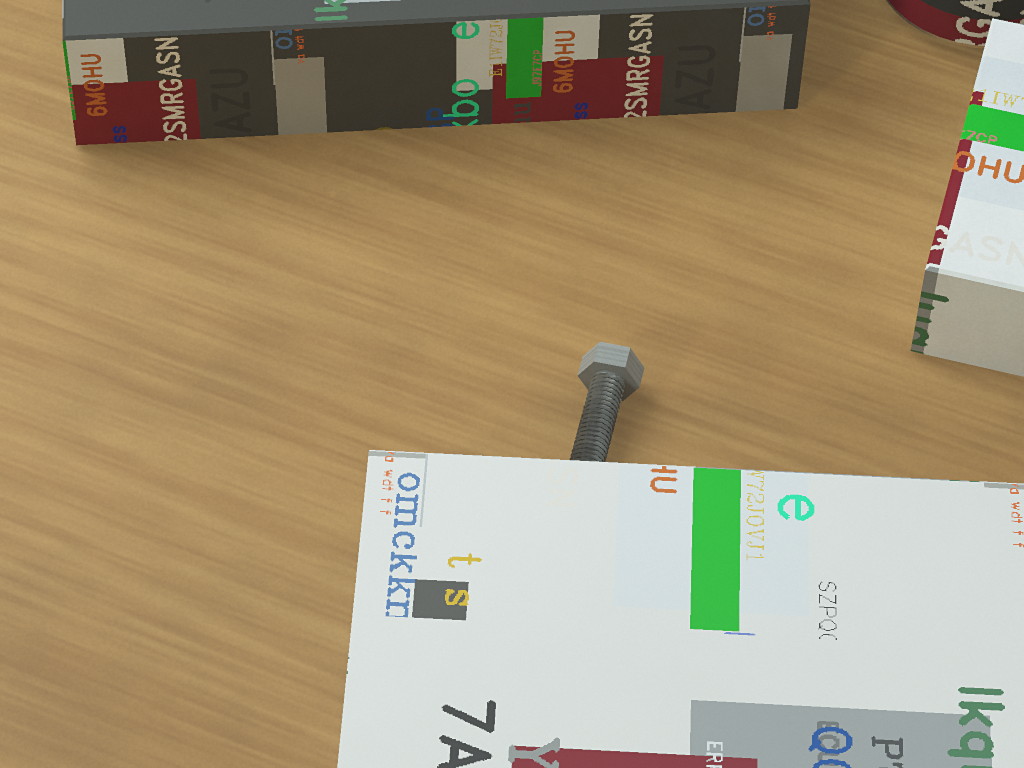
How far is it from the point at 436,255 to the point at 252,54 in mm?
64

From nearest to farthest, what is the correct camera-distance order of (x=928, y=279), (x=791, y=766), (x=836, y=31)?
(x=791, y=766) → (x=928, y=279) → (x=836, y=31)

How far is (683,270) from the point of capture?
763 mm

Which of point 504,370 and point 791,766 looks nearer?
point 791,766

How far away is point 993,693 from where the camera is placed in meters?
0.658

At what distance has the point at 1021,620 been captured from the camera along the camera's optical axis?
0.669 meters

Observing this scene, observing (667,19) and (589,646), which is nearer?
(589,646)

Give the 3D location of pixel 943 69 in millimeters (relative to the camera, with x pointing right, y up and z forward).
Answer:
(107, 78, 805)

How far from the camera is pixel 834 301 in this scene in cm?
75.8

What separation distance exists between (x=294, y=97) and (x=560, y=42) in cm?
6.5

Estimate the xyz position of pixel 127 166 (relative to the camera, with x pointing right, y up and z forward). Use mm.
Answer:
(-93, 52, 781)

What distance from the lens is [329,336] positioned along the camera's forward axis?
0.749 metres

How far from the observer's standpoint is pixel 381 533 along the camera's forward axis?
2.230 feet

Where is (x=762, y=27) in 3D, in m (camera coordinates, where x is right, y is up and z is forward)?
(0.060, 0.085, 0.771)

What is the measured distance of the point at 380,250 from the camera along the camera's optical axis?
30.15 inches

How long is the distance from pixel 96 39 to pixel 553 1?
108 mm

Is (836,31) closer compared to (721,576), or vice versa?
(721,576)

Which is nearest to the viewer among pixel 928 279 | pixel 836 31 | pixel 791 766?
pixel 791 766

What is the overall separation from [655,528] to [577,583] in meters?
0.022

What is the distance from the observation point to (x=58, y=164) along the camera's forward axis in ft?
2.562

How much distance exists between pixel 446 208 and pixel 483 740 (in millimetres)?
169

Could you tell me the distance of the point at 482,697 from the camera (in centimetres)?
65.5

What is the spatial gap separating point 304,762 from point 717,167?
193mm
